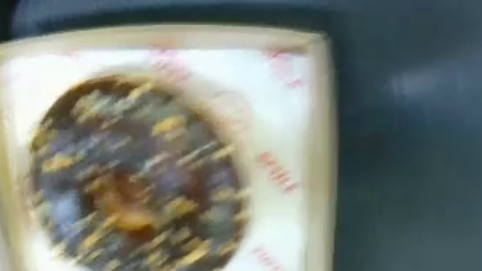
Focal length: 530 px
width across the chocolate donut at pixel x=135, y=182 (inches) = 3.5
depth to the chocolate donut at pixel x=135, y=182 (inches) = 7.6
